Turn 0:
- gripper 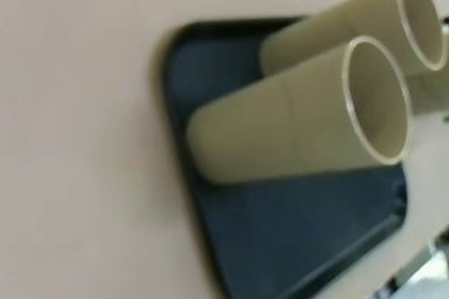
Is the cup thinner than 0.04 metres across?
no
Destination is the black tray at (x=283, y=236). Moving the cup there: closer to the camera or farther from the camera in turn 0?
farther
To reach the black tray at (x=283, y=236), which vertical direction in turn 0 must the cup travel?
down
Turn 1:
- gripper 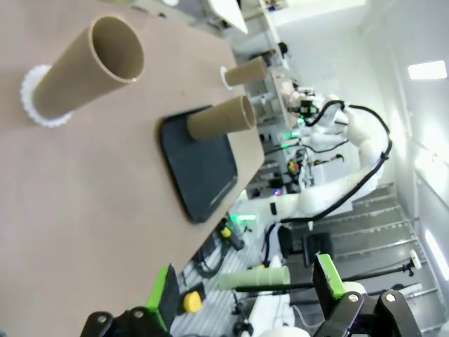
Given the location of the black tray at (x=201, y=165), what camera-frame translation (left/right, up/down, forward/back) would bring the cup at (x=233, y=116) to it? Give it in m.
0.078 metres left, 0.108 metres down, 0.091 metres forward
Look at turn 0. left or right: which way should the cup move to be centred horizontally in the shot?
left
